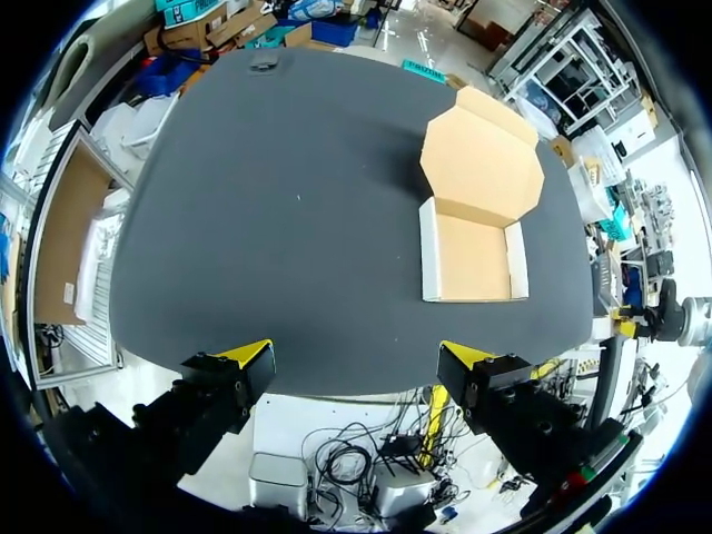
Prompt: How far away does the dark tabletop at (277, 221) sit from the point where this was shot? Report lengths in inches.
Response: 11.4 inches

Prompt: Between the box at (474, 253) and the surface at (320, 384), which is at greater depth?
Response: The box at (474, 253)

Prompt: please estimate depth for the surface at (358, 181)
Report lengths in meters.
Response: 0.330 meters

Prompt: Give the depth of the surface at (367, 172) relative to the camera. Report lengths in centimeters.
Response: 33.7 centimeters

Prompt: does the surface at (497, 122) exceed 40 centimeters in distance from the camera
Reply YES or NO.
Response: NO

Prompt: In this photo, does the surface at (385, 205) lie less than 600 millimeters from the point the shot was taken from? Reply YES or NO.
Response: YES

